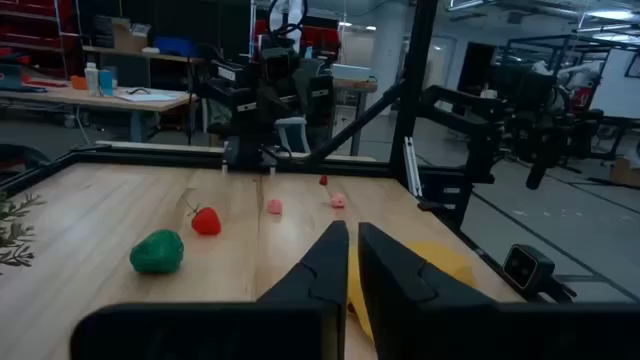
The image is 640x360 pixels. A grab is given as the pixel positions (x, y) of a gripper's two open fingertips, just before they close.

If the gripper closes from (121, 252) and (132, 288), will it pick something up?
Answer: No

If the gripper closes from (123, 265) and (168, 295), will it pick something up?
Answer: No

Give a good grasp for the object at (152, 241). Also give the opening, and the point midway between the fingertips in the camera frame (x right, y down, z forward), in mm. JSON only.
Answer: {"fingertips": [[117, 270], [192, 247]], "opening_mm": 85, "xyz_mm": [-195, 90, 383]}

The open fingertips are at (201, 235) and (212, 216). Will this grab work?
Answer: Yes

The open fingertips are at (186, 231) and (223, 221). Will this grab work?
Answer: Yes

